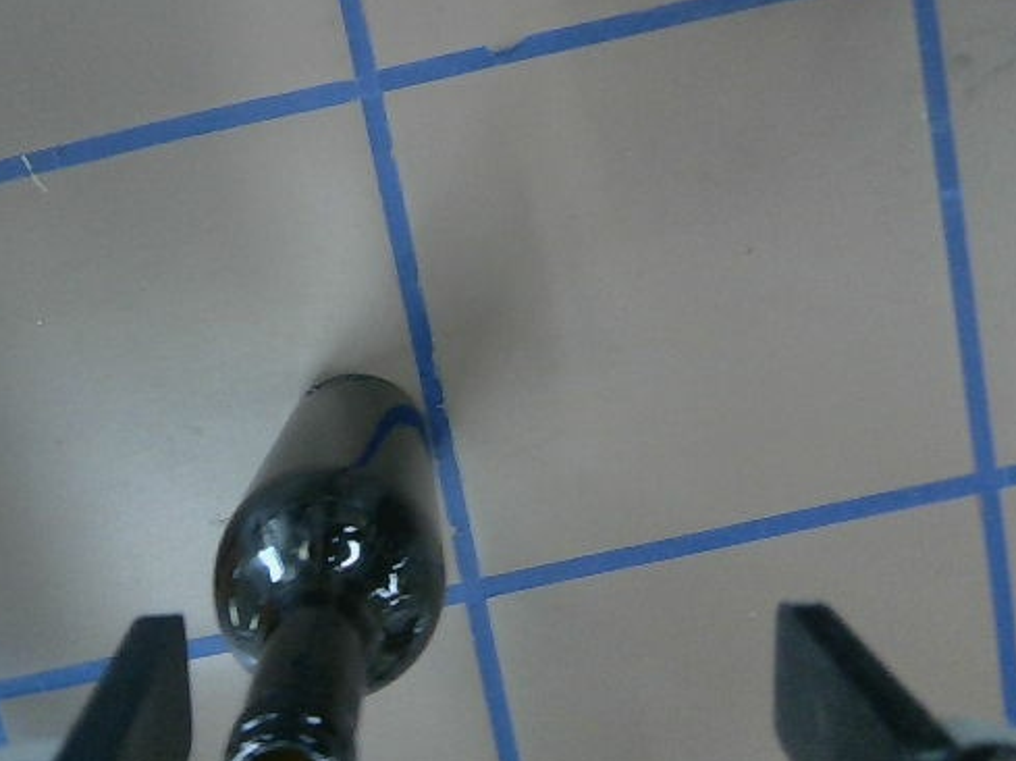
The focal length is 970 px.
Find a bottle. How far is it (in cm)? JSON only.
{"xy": [331, 564], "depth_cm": 27.7}
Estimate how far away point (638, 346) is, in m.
0.440
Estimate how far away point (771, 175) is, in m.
0.430
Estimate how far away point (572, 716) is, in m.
0.463
